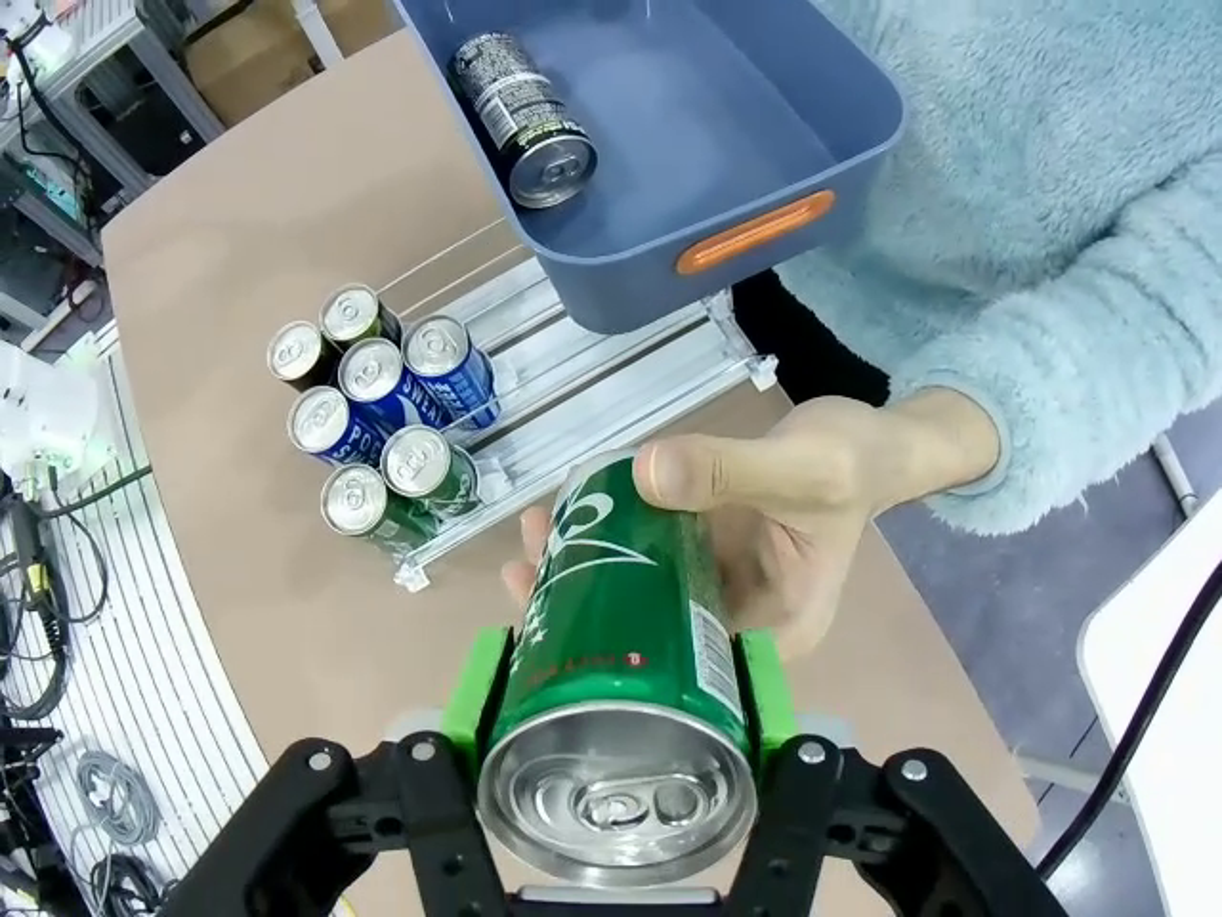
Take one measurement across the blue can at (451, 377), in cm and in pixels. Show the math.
Real size: about 4.7 cm
Edge pixels: (433, 395), (478, 352)
Apparent size = sqrt((478 - 433)^2 + (395 - 352)^2) = 62 px
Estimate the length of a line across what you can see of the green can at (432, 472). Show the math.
Real size: about 4.4 cm
Edge pixels: (419, 498), (449, 443)
Apparent size = sqrt((449 - 419)^2 + (498 - 443)^2) = 63 px
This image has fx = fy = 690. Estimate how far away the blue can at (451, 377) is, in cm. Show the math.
Distance from the camera = focal length * real size / apparent size = 690 * 4.7 / 62 = 52.3 cm
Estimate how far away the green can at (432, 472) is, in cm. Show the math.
Distance from the camera = focal length * real size / apparent size = 690 * 4.4 / 63 = 48.2 cm
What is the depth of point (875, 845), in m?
0.095
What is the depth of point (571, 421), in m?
0.612
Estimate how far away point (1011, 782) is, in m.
0.515
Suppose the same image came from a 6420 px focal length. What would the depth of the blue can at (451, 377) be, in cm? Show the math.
Distance from the camera = focal length * real size / apparent size = 6420 * 4.7 / 62 = 486.7 cm
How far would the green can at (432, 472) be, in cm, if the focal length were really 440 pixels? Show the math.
Distance from the camera = focal length * real size / apparent size = 440 * 4.4 / 63 = 30.7 cm
